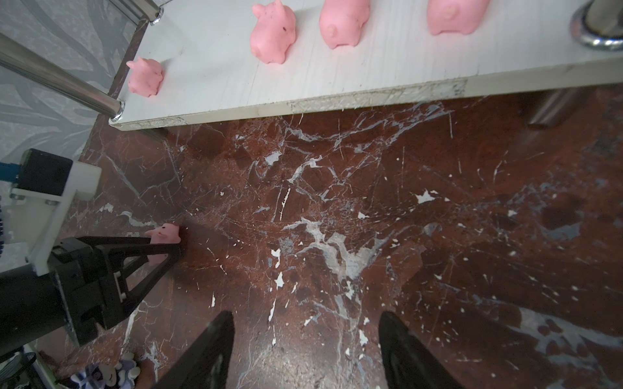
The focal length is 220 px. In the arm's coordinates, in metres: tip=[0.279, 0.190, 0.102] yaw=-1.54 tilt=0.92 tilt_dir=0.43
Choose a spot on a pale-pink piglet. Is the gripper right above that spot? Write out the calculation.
Pale-pink piglet: pixel (273, 34)
Going straight down, the gripper lands at: (355, 303)
Offset right in the picture: about -0.024 m
Offset up in the picture: about 0.183 m
Picture right, in the arm's axes = (cos(yaw), sin(yaw)) = (cos(-1.54), sin(-1.54)) = (0.031, -1.000)
Picture up, in the arm's axes = (-sin(yaw), cos(yaw)) = (1.000, 0.031)
Move = offset right * picture right + offset up * picture up = -0.024 * (0.031, -1.000) + 0.183 * (1.000, 0.031) = (0.182, 0.030) m
Target = tip + move = (0.279, 0.190) + (0.182, 0.030) = (0.461, 0.220) m
Length of the move = sqrt(0.182^2 + 0.030^2) = 0.184 m
Lined up (within 0.02 m)? 0.184 >= 0.02, so no
